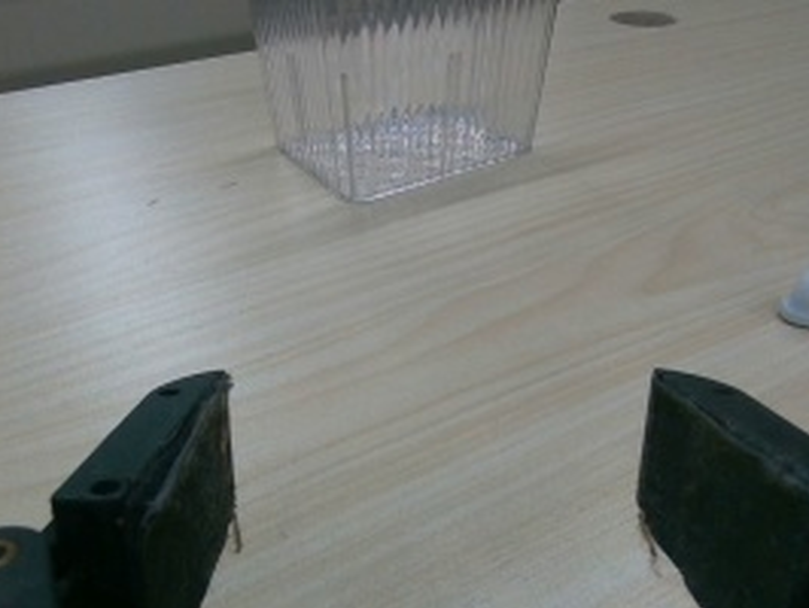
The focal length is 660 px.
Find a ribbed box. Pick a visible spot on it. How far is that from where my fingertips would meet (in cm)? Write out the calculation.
Where the fingertips would meet: at (442, 409), depth ≈ 11.4 cm
Ribbed box: at (402, 77), depth ≈ 24.5 cm
Ahead = object depth − fingertip depth = 24.5 − 11.4 = 13.1 cm
Right of the fingertips ≈ -0.3 cm
Down from the fingertips ≈ -11.5 cm
Distance = √(ahead² + right² + down²) = √(13.1² + (-0.3)² + (-11.5)²) = 17.4 cm
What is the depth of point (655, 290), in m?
0.219
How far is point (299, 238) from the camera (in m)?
0.248
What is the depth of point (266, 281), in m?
0.227
